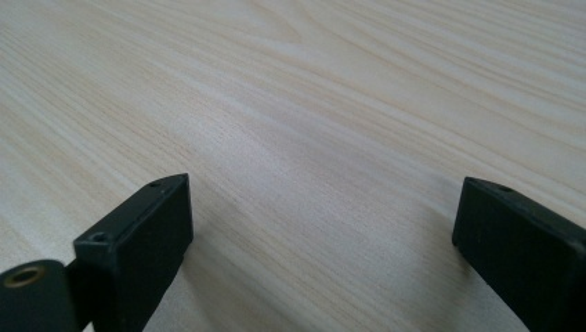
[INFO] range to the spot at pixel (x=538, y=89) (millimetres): 133
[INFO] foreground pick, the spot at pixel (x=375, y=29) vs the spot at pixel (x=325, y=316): spot at pixel (x=325, y=316)
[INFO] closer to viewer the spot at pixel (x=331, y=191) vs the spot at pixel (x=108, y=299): spot at pixel (x=108, y=299)
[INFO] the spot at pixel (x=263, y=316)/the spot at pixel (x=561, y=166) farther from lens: spot at pixel (x=561, y=166)
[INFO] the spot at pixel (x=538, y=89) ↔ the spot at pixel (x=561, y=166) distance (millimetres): 39
